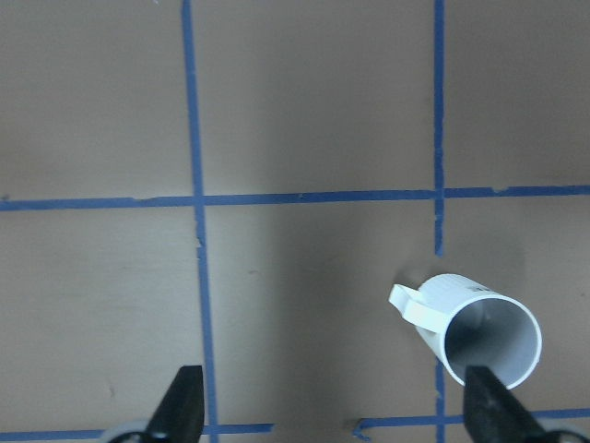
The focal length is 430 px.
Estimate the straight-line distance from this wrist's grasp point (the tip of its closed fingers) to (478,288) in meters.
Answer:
0.29

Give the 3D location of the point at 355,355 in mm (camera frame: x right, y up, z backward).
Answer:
(60, -144, -456)

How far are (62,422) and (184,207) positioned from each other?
272mm

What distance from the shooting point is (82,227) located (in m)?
0.45

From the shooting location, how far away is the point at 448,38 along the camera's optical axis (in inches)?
17.05

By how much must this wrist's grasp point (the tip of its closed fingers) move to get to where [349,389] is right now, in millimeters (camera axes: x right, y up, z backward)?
(43, -123, -298)

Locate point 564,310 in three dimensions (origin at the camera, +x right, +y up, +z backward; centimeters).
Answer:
(28.3, -9.6, -45.3)

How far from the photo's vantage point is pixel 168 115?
1.442 ft

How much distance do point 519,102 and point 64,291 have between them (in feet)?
1.69

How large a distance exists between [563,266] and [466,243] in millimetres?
106

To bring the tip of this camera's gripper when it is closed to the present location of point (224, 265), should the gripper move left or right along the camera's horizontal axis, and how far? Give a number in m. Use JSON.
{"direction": "left", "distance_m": 0.091}

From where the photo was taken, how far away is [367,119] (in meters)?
0.44

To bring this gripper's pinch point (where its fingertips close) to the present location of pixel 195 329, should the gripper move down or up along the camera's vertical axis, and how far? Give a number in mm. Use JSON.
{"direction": "down", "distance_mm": 57}

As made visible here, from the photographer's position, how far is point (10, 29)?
433 millimetres

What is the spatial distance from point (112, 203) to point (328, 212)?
226mm

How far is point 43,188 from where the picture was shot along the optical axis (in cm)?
44.5

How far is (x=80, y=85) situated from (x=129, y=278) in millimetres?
205

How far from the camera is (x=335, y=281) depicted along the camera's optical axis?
1.480 feet

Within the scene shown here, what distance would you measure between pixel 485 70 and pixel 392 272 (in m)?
0.23

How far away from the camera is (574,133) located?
0.44m

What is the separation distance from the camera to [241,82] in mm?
437

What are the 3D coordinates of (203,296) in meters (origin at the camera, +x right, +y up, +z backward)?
(-0.102, -0.080, -0.452)
